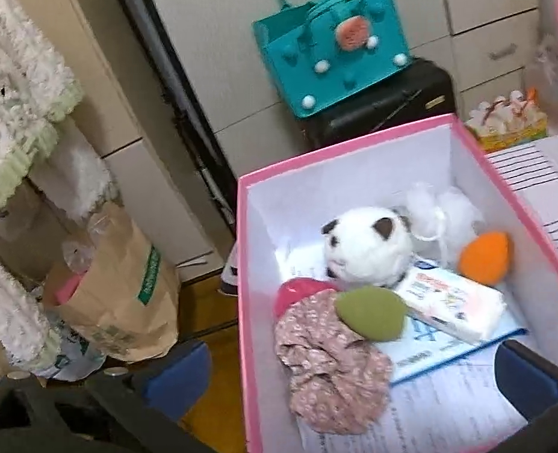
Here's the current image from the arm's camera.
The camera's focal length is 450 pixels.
Question: Is the surface at (109, 52) nearer to the camera than the green sponge located at (371, 314), or the other way round? Use a full sentence.
Answer: In the depth comparison of the green sponge located at (371, 314) and the surface at (109, 52), the closer one is the green sponge located at (371, 314).

Question: Looking at this photo, is the surface at (429, 28) or the pink box located at (248, 326) farther from where the picture was taken? Use a full sentence.
Answer: In terms of distance to the camera, between the surface at (429, 28) and the pink box located at (248, 326) the larger belongs to the surface at (429, 28).

Question: I'd like to know the distance between the crumpled floral cloth located at (335, 374) and the orange egg-shaped sponge located at (486, 258). Use a full sentence.
Answer: The segment joining the crumpled floral cloth located at (335, 374) and the orange egg-shaped sponge located at (486, 258) has a length of 146 mm.

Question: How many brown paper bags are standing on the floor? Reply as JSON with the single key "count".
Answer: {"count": 1}

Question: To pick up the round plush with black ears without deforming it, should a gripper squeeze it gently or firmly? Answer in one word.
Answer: Gently

Question: Estimate depth: the spot located at (449, 302). Use a full sentence.
Answer: The camera is separated from the spot located at (449, 302) by 320 mm.

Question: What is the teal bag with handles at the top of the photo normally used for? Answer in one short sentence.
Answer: It is used for carrying belongings.

